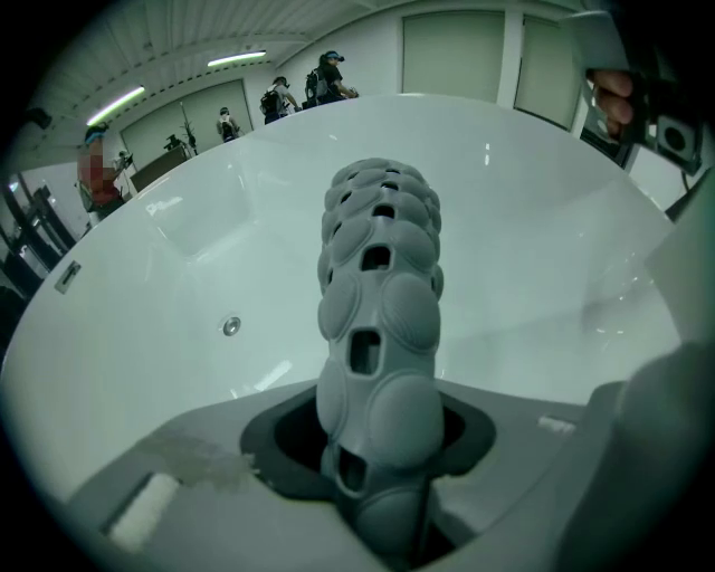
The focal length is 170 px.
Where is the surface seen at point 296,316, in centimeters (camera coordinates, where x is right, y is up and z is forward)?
(-19.0, -8.0, 48.1)

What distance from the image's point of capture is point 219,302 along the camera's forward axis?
0.506 m

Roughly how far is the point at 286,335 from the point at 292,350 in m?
0.048

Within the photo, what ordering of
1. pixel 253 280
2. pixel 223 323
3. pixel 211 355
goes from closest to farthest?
pixel 211 355 < pixel 223 323 < pixel 253 280

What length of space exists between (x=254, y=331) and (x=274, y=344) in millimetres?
86

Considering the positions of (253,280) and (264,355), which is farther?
(253,280)

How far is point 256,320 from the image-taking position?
0.471m

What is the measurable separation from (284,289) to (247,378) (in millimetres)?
293

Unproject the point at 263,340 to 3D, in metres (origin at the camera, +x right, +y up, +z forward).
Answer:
(-0.279, -0.144, 0.434)

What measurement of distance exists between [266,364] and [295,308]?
181 mm

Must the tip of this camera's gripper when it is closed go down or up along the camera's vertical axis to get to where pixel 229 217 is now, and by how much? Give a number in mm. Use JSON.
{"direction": "up", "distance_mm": 434}

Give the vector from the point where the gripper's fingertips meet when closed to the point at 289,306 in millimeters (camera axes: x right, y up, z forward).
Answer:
(-227, 2, 390)

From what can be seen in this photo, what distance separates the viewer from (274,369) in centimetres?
38.7

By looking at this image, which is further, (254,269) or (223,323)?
(254,269)

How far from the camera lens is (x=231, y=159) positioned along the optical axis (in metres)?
0.594

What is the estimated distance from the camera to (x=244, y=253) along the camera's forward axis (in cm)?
65.8

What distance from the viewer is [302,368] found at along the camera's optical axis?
1.290ft

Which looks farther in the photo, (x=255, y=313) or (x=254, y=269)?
(x=254, y=269)

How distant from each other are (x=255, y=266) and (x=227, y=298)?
0.166m

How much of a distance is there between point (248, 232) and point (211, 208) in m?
0.240

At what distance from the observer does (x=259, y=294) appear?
20.79 inches

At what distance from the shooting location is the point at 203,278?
1.886 feet

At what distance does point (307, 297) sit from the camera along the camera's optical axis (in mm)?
519

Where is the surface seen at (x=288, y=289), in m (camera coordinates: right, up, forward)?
(-0.239, 0.000, 0.539)

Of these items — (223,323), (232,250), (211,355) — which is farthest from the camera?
(232,250)

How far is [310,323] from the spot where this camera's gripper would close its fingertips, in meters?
0.391
